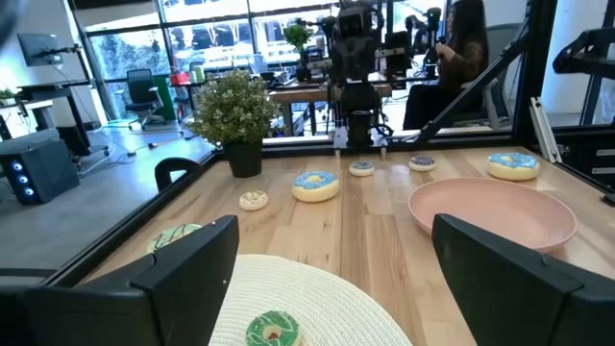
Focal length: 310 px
the small green donut at <272, 330> L/R of the gripper = left
remaining fingertip advance to the small green donut at <272, 330> = 115 mm
